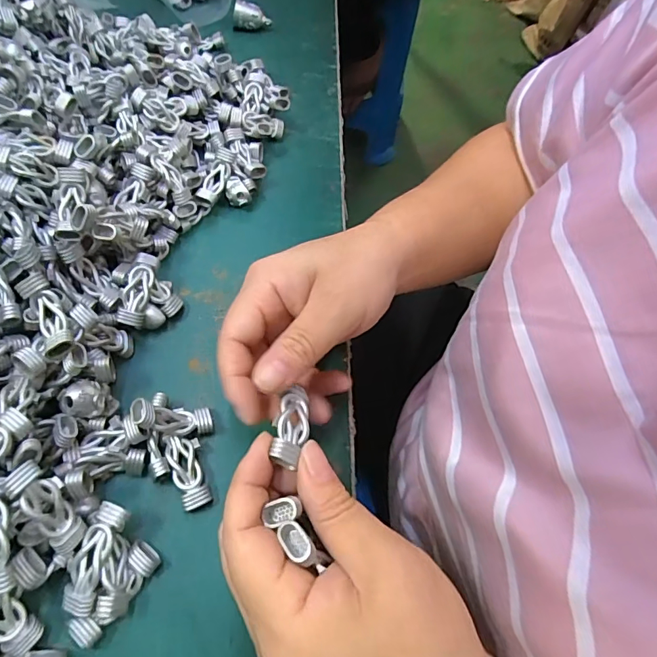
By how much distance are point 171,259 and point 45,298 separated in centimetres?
9.6

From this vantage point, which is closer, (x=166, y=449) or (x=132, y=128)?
(x=166, y=449)

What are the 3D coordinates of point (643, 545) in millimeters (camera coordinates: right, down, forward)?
(108, 75, 181)

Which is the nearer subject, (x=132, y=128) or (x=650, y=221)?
(x=650, y=221)

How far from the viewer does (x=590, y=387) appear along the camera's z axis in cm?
21.2

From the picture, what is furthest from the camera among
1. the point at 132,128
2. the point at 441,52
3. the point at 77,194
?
the point at 441,52

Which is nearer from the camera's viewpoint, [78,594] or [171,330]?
[78,594]

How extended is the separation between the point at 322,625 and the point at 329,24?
495 millimetres

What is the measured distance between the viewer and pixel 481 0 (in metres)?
1.667

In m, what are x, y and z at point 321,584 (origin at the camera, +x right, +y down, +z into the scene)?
(-0.005, 0.090, 0.168)

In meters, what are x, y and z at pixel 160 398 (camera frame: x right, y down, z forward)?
(-0.094, 0.038, 0.242)

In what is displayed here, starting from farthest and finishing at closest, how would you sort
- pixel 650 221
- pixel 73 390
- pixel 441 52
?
pixel 441 52 → pixel 73 390 → pixel 650 221

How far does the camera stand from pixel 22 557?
19.1 cm

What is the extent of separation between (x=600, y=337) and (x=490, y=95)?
1671 millimetres

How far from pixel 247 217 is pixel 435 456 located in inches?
8.06

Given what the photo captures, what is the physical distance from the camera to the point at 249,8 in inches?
16.22

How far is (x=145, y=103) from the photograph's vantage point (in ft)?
0.989

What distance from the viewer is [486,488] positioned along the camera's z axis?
23.5 cm

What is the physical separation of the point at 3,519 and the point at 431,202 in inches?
10.79

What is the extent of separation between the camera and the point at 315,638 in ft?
0.508

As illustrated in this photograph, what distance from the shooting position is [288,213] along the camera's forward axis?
33.4 cm

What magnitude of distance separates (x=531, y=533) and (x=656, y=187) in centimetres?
14.3

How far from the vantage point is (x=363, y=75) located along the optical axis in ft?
3.551
